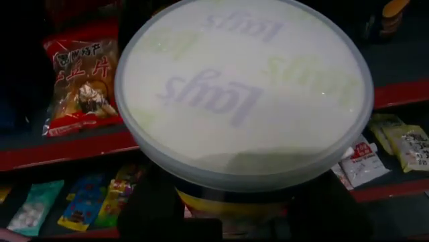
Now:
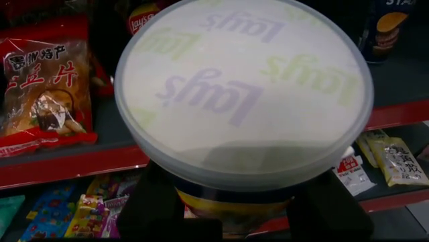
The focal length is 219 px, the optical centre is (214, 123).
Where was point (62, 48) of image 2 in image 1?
[97, 45]
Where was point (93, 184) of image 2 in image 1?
[121, 171]
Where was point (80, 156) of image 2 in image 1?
[115, 134]
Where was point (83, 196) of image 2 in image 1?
[113, 181]
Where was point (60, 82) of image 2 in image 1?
[97, 74]
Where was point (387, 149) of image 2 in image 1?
[404, 137]
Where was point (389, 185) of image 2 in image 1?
[405, 171]
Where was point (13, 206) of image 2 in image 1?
[55, 189]
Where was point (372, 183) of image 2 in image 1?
[386, 169]
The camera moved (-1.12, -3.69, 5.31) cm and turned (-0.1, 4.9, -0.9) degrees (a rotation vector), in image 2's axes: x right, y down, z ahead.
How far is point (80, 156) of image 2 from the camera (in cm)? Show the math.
Same point in image 1: (115, 134)
Lens distortion: small
With the camera's turn undone = (115, 134) rotated by (0.1, -4.9, 0.9) degrees = (91, 132)
Disparity in y = 132 - 156 = -24 px
Pixels from centre = 132 - 123 = 9 px
Depth = (focal length * move down - pixels from centre * move ahead) / disparity = (219 * (-3.69) - 9 * 5.31) / (-24) = (-808.11 - 47.79) / (-24) = -855.9 / (-24) = 35.7 cm
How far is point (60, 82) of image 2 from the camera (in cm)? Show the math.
Same point in image 1: (97, 74)
Lens distortion: small
With the camera's turn undone = (97, 74) rotated by (0.1, -4.9, 0.9) degrees = (73, 69)
Disparity in x = 73 - 60 = 13 px
Pixels from centre = 73 - 214 = -141 px
Depth = (focal length * move right - pixels from centre * move ahead) / disparity = (219 * (-1.12) - (-141) * 5.31) / 13 = (-245.28 - (-748.71)) / 13 = 503.43 / 13 = 38.7 cm
